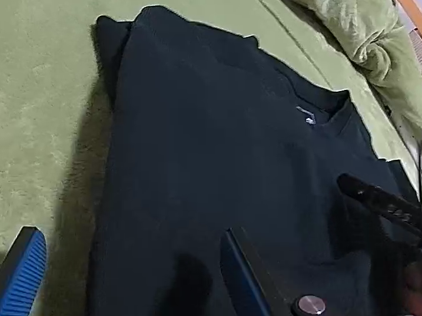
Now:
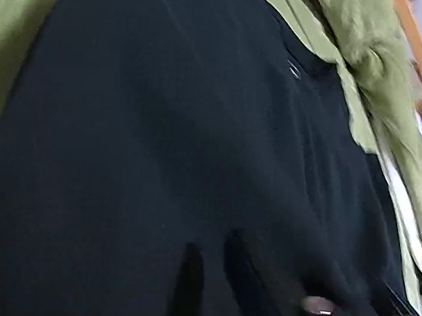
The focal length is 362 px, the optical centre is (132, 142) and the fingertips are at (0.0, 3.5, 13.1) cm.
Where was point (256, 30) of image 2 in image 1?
[268, 105]
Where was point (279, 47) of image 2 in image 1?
[292, 105]
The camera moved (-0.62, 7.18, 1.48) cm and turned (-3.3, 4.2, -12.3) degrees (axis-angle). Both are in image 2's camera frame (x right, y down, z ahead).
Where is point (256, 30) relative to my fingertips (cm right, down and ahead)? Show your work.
Match in image 1: (268, 105)
Lens distortion: too large to triangulate
Depth by eye: about 28.4 cm
Right of the camera: about 10.5 cm
Down from the camera: about -9.5 cm
From the fingertips = (right, down, depth) - fingertips = (10.5, -9.5, 28.4) - (0.0, 3.5, 13.1) = (10.5, -13.0, 15.3) cm
Between the fingers? no
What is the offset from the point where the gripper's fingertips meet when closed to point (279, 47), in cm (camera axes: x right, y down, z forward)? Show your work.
Match in image 1: (292, 105)
Lens distortion: too large to triangulate
Depth by eye: about 31.8 cm
Right of the camera: about 14.0 cm
Down from the camera: about -9.1 cm
From the fingertips = (right, down, depth) - fingertips = (14.0, -9.1, 31.8) - (0.0, 3.5, 13.1) = (14.0, -12.6, 18.7) cm
Between the fingers? no
